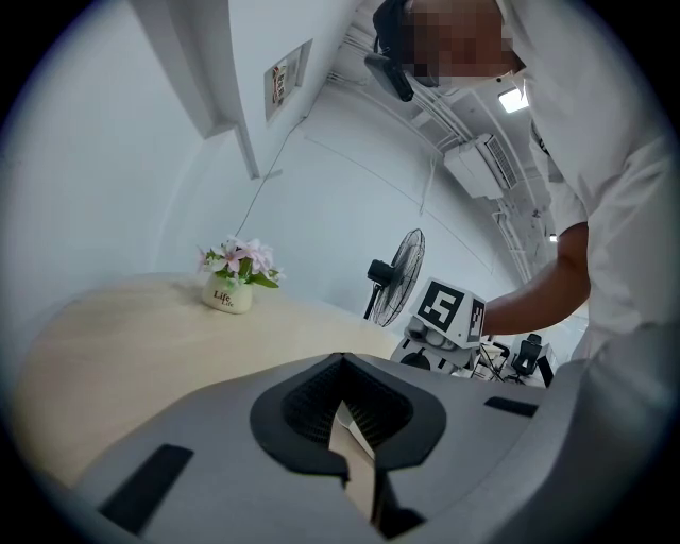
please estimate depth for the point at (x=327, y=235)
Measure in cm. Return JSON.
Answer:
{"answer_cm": 164}
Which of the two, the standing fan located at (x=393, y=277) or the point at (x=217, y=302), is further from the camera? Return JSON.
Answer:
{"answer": "standing fan located at (x=393, y=277)"}
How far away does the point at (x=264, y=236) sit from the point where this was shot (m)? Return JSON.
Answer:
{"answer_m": 1.44}
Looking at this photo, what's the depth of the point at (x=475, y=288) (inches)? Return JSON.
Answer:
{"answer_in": 105}
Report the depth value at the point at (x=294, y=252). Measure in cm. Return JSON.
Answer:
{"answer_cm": 156}
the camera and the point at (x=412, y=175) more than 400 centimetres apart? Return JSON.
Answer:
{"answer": false}
